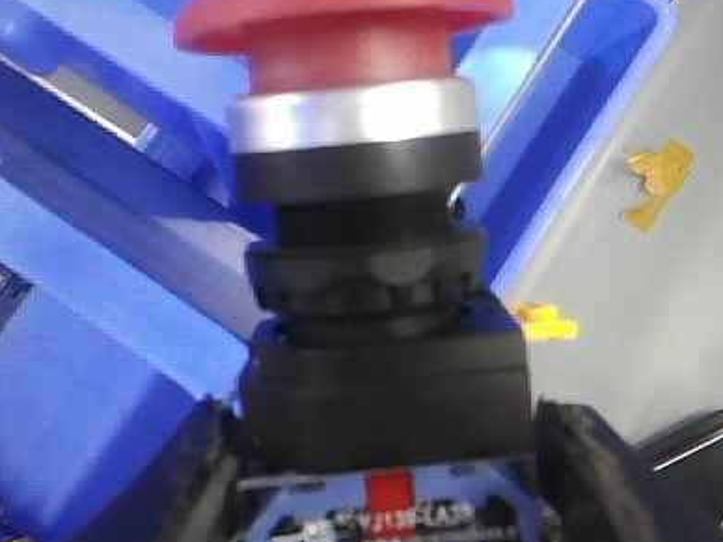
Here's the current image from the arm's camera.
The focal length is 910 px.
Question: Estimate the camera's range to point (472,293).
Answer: 11 centimeters

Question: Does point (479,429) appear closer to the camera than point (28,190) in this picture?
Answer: yes

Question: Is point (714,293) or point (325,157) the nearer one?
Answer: point (325,157)

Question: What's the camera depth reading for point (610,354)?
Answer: 114 centimeters

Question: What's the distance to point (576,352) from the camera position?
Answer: 114 centimeters

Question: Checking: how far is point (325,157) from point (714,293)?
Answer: 114 centimeters

